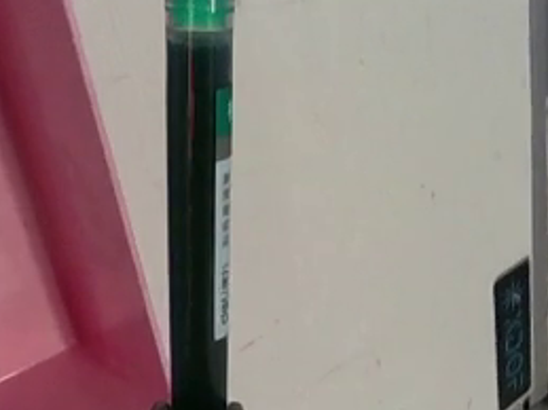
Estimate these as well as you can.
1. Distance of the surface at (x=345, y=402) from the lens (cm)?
Approximately 45.0 centimeters
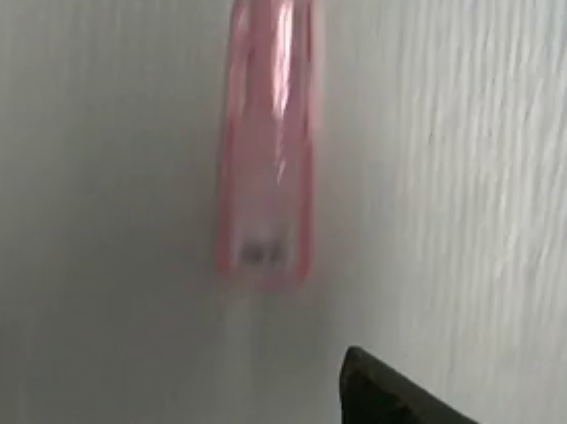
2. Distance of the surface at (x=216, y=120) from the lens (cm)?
Approximately 23.5 centimeters
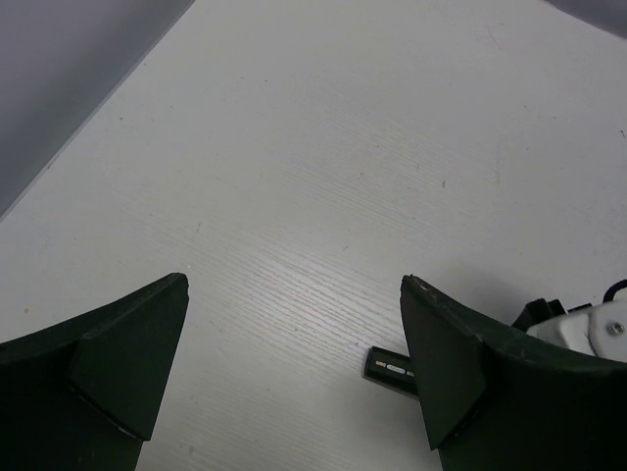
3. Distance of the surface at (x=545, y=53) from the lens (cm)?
Approximately 47.9 centimeters
